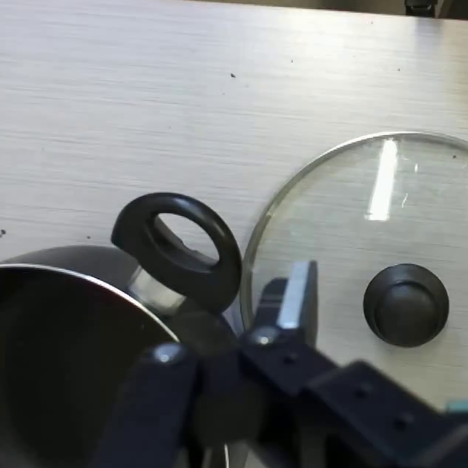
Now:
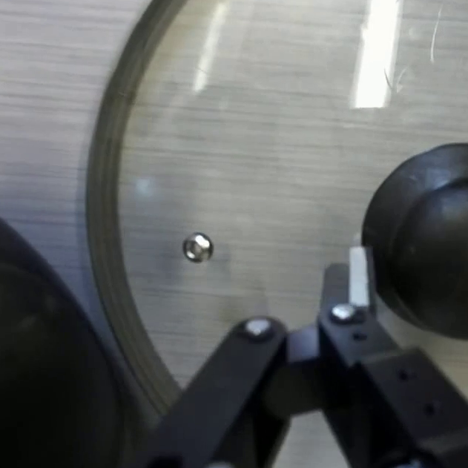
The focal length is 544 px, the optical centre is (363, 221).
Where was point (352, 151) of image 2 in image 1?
[360, 262]
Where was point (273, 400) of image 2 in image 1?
on the gripper
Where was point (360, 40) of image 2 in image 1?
[364, 212]
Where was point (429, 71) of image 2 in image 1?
[395, 227]
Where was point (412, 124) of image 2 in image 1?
[388, 250]
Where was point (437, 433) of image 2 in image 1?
on the gripper
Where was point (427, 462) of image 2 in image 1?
on the gripper
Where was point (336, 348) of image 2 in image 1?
on the gripper
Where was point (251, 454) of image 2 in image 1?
on the gripper
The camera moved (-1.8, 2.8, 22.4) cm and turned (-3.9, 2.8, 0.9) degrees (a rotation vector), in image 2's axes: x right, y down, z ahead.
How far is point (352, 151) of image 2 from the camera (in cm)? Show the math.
In image 1: (360, 262)
Lens distortion: small
With the camera's turn undone = (360, 262) rotated by (3.9, -2.8, -0.9) degrees = (334, 225)
Disparity in y = 225 - 151 = 74 px
Pixels from centre = 225 - 221 = 4 px
Depth = (focal length * move down - pixels from centre * move ahead) / disparity = (544 * 2.8 - 4 * 22.4) / 74 = (1523.2 - 89.6) / 74 = 1433.6 / 74 = 19.4 cm
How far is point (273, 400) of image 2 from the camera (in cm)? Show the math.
In image 1: it moves with the camera, so can't triangulate
Estimated depth: about 11.1 cm
